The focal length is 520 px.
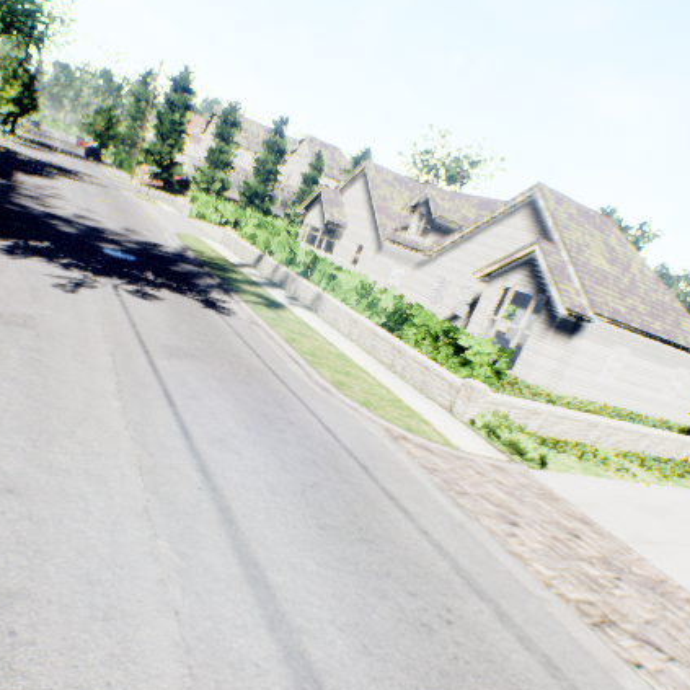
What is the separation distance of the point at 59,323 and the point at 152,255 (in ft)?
32.8

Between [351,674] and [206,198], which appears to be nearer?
[351,674]

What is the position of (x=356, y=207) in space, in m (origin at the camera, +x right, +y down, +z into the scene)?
(0.61, -9.57, 37.08)

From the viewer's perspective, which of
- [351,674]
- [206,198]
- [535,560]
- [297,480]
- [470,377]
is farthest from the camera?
[206,198]

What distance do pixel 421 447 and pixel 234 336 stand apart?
201 inches

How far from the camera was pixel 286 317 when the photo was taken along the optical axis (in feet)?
52.3

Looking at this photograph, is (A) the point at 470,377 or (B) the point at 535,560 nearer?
(B) the point at 535,560

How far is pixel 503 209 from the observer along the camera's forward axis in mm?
25713

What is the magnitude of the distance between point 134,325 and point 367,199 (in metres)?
28.2

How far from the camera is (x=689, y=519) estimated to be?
12006 mm

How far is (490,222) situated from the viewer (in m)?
26.8

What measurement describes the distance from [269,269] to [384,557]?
18129 mm

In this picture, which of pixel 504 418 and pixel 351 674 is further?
pixel 504 418

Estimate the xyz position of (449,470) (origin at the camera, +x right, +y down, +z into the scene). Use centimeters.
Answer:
(174, 216, 915)

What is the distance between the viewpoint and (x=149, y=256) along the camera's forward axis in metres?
17.5

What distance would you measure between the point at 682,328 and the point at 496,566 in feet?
76.9

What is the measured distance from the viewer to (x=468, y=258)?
27.4m

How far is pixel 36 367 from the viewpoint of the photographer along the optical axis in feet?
22.3

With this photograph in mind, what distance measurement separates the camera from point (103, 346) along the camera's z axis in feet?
27.7

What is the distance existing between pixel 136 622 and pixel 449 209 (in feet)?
96.8

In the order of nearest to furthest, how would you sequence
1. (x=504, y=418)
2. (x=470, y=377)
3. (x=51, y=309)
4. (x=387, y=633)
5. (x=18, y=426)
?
(x=387, y=633) → (x=18, y=426) → (x=51, y=309) → (x=504, y=418) → (x=470, y=377)

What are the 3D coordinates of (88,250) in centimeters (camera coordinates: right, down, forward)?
(-771, -284, 1495)

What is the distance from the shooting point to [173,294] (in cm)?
1377
